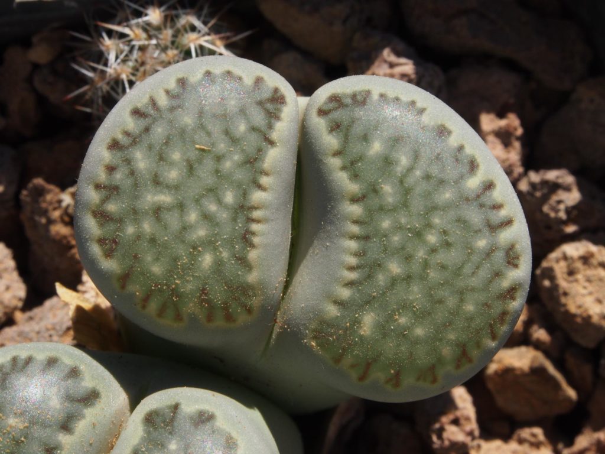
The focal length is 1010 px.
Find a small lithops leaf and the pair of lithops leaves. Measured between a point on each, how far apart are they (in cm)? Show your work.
Small lithops leaf: at (401, 243), depth ≈ 6.2 cm
Pair of lithops leaves: at (303, 234), depth ≈ 6.5 cm
Offset in the image plane ≈ 0.6 cm
Depth offset = 6.5 - 6.2 = 0.3 cm
Straight-line distance = sqrt(offset in the image plane^2 + depth offset^2) = sqrt(0.6^2 + 0.3^2) = 0.7 cm
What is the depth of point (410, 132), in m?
0.063
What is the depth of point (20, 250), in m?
0.095
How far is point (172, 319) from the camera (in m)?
0.063
